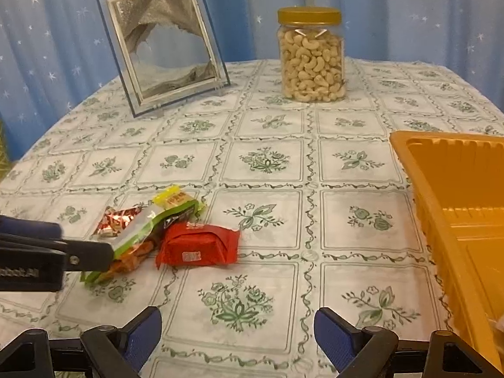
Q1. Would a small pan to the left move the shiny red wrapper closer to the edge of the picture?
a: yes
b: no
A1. b

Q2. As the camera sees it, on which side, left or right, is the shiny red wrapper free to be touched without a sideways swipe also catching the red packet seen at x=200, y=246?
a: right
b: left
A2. b

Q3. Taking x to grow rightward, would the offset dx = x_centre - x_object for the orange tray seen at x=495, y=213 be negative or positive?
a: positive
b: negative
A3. b

